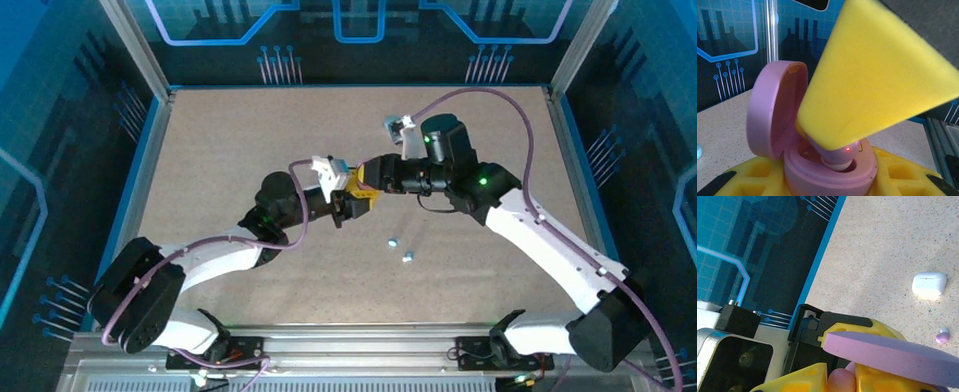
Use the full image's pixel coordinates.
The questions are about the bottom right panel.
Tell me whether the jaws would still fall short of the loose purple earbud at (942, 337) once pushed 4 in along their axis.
yes
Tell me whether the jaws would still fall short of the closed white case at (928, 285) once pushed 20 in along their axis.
no
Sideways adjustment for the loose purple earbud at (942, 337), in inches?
right 6.8
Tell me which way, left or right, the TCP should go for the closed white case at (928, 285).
right
